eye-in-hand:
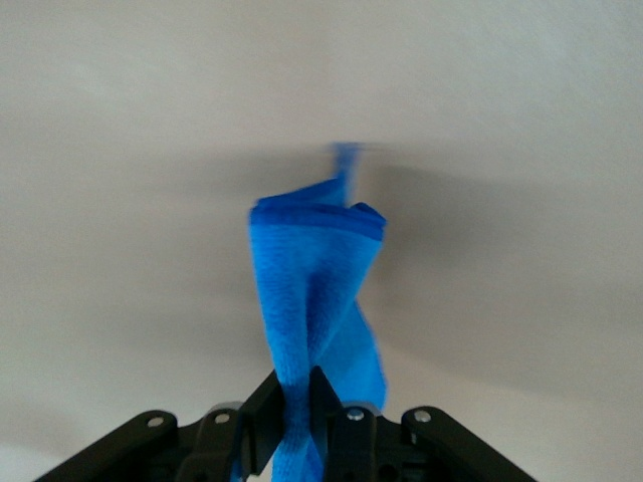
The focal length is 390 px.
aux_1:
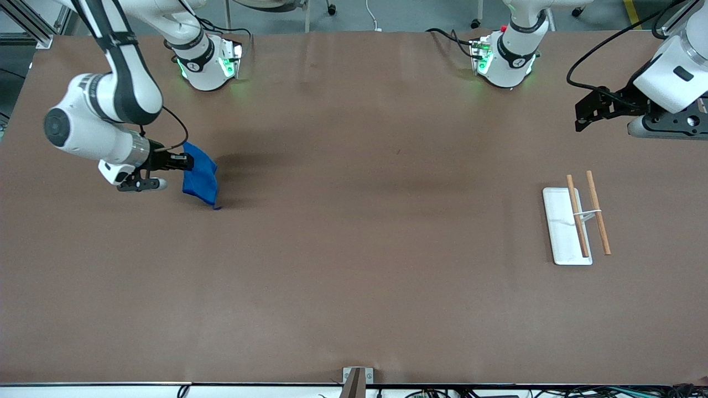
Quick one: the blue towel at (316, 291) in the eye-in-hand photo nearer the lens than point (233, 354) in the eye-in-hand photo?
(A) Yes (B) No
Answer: (A) Yes
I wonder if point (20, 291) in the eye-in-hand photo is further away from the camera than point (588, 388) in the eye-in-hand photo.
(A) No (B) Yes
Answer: (B) Yes
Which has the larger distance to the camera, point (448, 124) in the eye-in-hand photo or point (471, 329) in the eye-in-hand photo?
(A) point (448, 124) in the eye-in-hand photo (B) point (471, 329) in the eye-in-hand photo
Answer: (B) point (471, 329) in the eye-in-hand photo
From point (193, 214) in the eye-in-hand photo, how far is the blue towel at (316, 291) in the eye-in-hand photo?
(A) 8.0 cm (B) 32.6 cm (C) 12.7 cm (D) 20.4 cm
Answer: (D) 20.4 cm
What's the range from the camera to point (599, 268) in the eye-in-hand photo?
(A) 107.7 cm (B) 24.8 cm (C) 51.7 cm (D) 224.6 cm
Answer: (B) 24.8 cm
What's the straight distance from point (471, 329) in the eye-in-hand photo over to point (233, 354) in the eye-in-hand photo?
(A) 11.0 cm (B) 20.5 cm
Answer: (B) 20.5 cm
